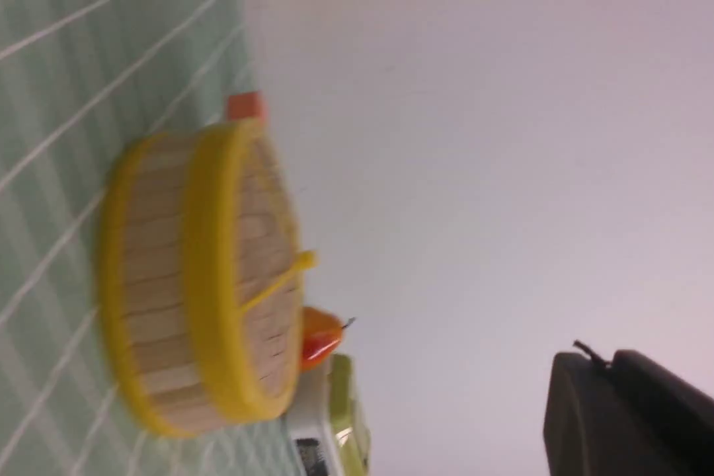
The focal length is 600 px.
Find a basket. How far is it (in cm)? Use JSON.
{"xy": [145, 277], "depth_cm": 34.7}
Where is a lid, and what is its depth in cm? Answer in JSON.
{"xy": [211, 264], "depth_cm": 34.7}
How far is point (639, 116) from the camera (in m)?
0.725
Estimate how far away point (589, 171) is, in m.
0.757
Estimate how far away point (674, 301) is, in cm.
83.7
